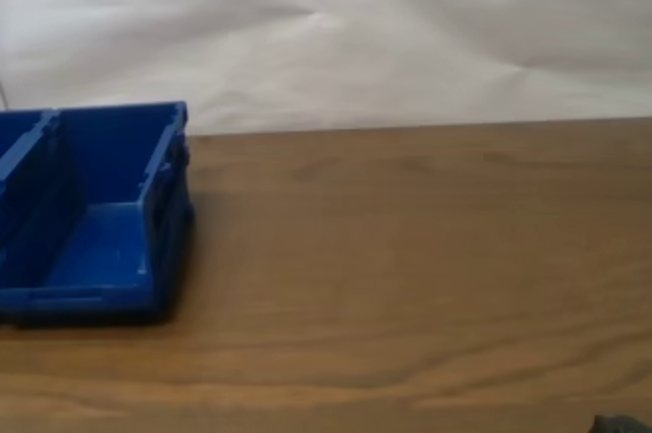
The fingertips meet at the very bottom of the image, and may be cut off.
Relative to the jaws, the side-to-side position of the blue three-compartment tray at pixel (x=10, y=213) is 166 mm left.
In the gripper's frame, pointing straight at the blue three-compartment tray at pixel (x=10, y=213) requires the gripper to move down.
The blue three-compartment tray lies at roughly 376 mm from the camera.
